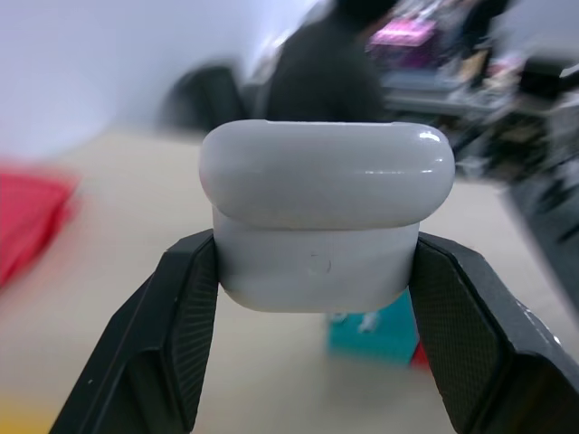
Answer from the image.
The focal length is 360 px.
The estimated depth of the white case seen at 326,218 from the camera is 0.078 meters.
The camera's distance to the spot at pixel 295,146 comes out to 0.075 meters.
The estimated distance from the white case seen at 326,218 to the spot at pixel 210,252 is 0.031 meters.
A string stretched from the spot at pixel 220,260 to the spot at pixel 307,271 would measure 0.023 meters.
From the viewpoint of this photo, the spot at pixel 300,240 is 0.084 meters away.
